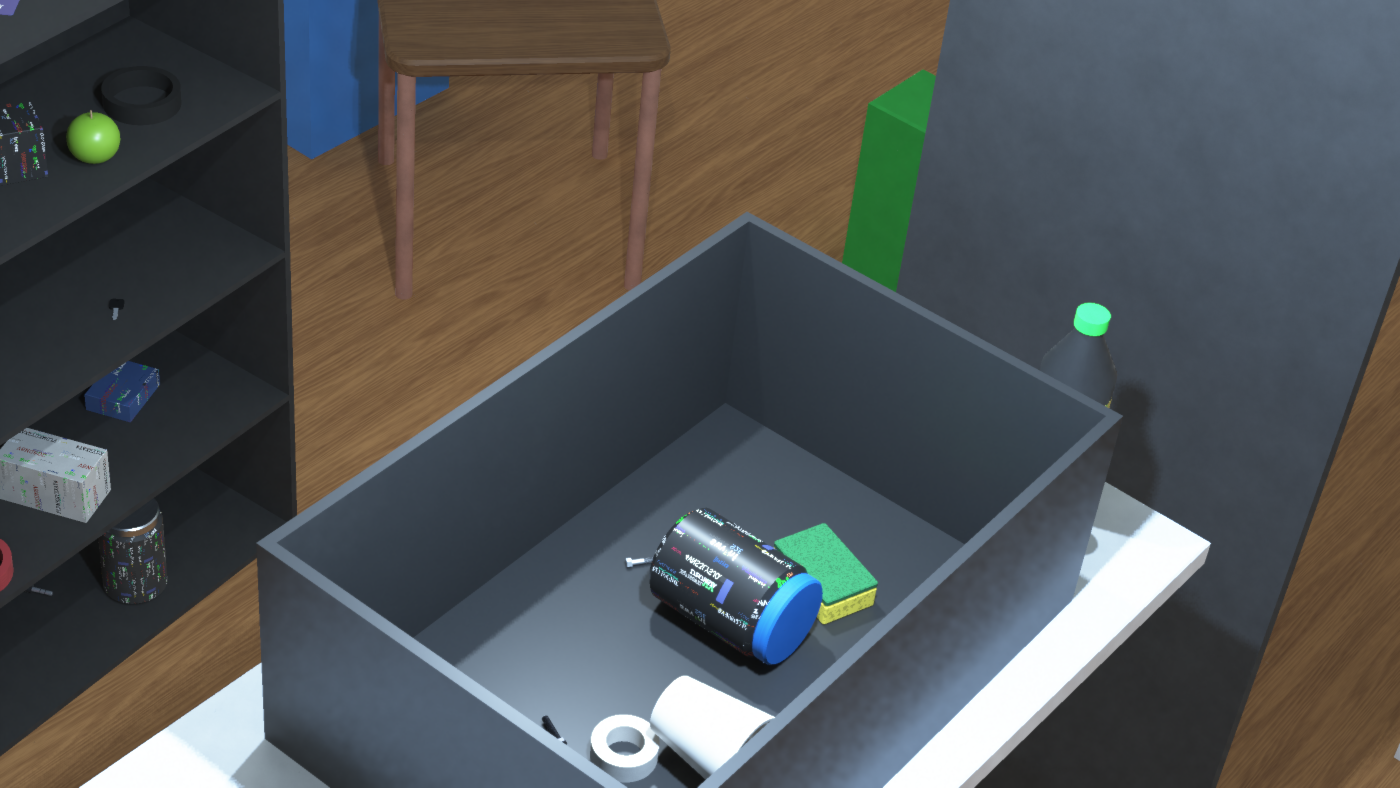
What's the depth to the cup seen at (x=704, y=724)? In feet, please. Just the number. 6.1
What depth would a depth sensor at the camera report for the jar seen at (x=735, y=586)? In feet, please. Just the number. 6.4
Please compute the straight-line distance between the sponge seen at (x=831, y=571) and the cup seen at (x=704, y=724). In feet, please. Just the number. 0.8
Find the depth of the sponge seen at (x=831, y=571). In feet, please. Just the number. 6.7
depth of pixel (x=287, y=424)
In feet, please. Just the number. 10.8
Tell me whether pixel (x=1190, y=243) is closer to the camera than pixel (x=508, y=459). nope
